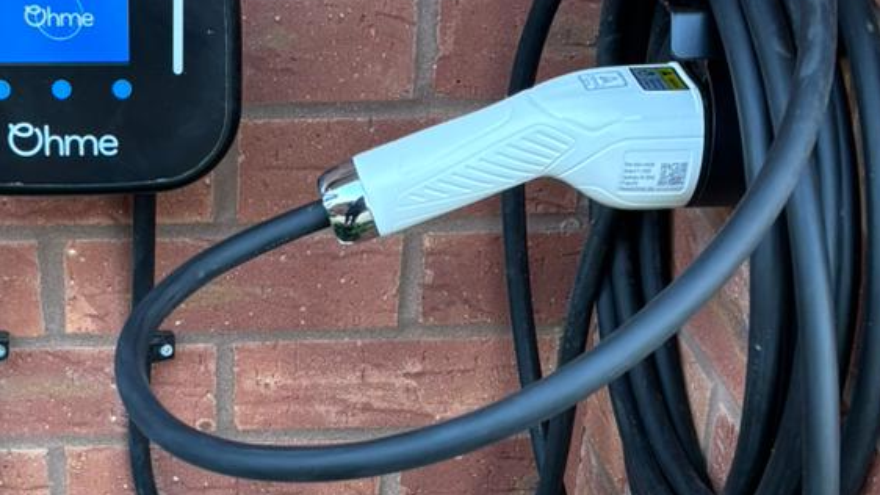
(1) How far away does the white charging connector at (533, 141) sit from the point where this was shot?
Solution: Looks like 1.152 meters.
